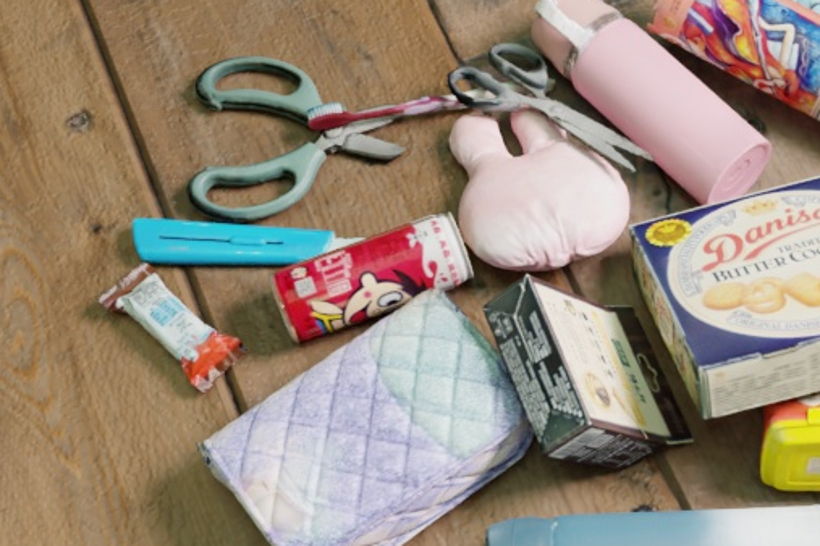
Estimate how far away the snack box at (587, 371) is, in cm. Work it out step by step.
Edge pixels: (529, 275), (616, 469)
Actual size parallel to the image plane ≈ 14.1 cm
Apparent size = √((616 − 529)² + (469 − 275)²) = 213 px
Focal length ≈ 1480 px
Depth = focal length × actual size / apparent size = 1480 × 14.1 / 213 = 98.0 cm
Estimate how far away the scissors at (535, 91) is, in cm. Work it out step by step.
Edge pixels: (447, 77), (651, 161)
Actual size parallel to the image plane ≈ 16.0 cm
Apparent size = √((651 − 447)² + (161 − 77)²) = 221 px
Depth = focal length × actual size / apparent size = 1480 × 16.0 / 221 = 107.1 cm
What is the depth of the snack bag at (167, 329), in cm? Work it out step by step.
Edge pixels: (122, 278), (225, 371)
Actual size parallel to the image plane ≈ 9.7 cm
Apparent size = √((225 − 122)² + (371 − 278)²) = 139 px
Depth = focal length × actual size / apparent size = 1480 × 9.7 / 139 = 103.3 cm
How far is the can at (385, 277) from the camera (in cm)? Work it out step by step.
Edge pixels: (282, 312), (465, 246)
Actual size parallel to the image plane ≈ 13.5 cm
Apparent size = √((465 − 282)² + (312 − 246)²) = 195 px
Depth = focal length × actual size / apparent size = 1480 × 13.5 / 195 = 102.5 cm
